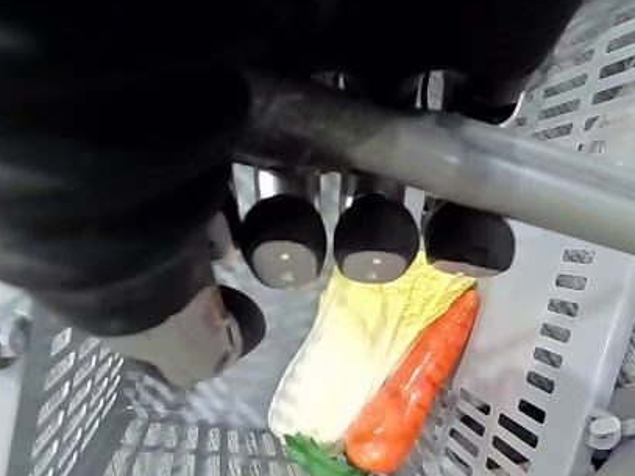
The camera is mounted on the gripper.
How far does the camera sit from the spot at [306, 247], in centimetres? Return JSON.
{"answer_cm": 10.3}
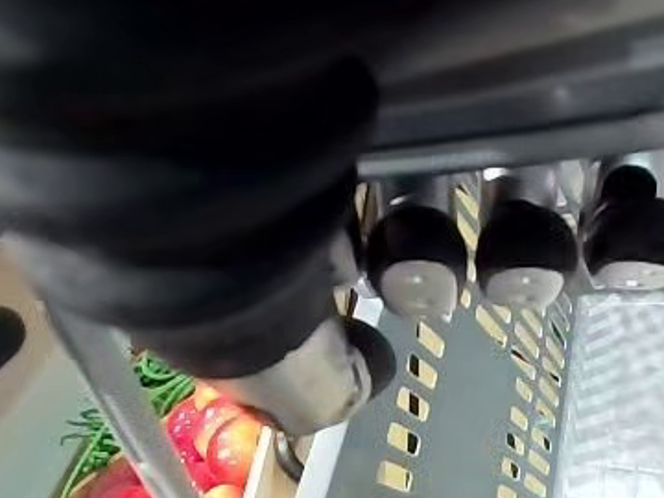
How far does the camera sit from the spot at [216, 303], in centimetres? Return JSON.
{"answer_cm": 6.8}
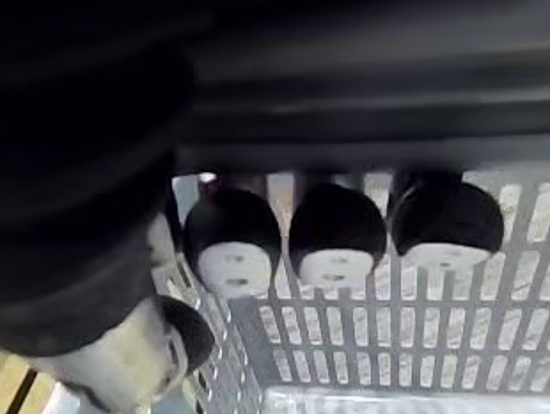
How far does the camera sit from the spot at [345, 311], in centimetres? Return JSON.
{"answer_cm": 32.8}
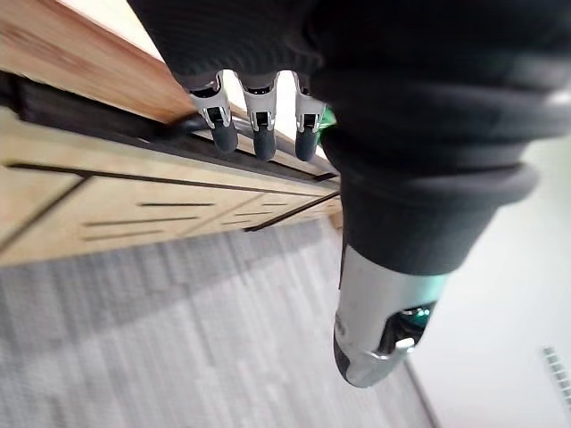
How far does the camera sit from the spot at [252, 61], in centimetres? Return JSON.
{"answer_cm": 7.6}
